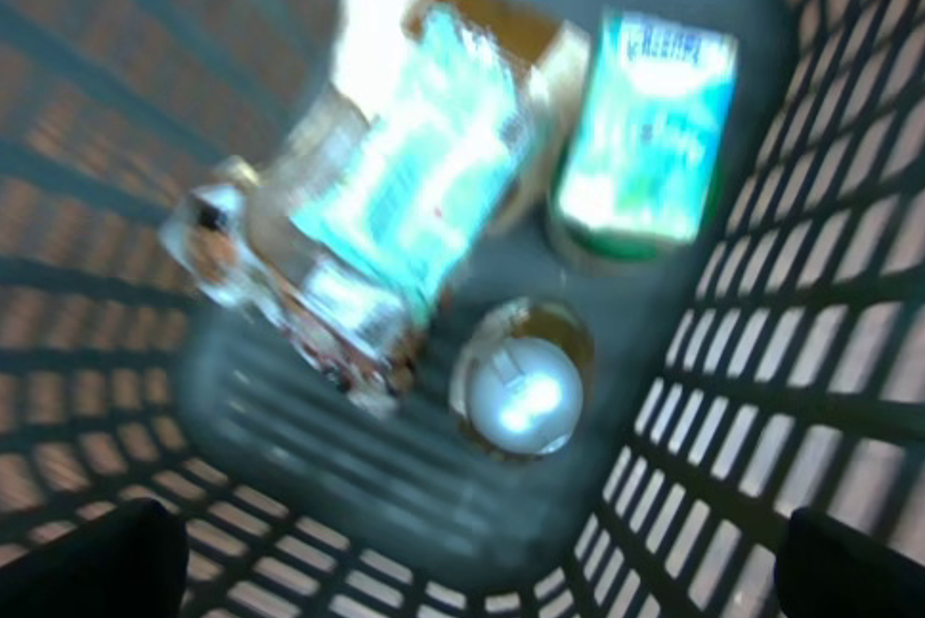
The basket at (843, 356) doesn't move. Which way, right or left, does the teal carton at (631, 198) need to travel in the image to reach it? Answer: right
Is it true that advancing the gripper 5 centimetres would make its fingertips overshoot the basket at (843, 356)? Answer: no
